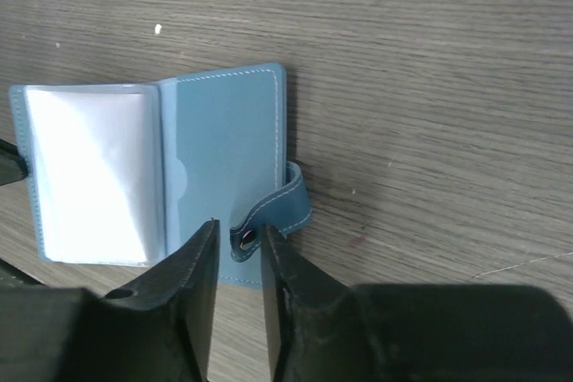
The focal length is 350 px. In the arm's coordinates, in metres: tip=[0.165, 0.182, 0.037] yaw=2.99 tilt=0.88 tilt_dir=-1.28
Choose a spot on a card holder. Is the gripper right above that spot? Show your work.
Card holder: at (156, 157)
Going straight down, the gripper lands at: (236, 231)
Error right in the image ≈ -0.053 m
Error up in the image ≈ 0.031 m
Image right, in the arm's axes = (cos(yaw), sin(yaw)) = (cos(2.99), sin(2.99)) = (-0.989, 0.151)
Image up, in the arm's axes = (-sin(yaw), cos(yaw)) = (-0.151, -0.989)
Move = error right × image right + error up × image up = -0.053 × (-0.989, 0.151) + 0.031 × (-0.151, -0.989) = (0.048, -0.039) m
Target = tip + move = (0.165, 0.182) + (0.048, -0.039) = (0.213, 0.143) m
Length of the move = √(0.048² + (-0.039)²) = 0.062 m
Lined up (within 0.02 m)? 0.062 ≥ 0.02, so no
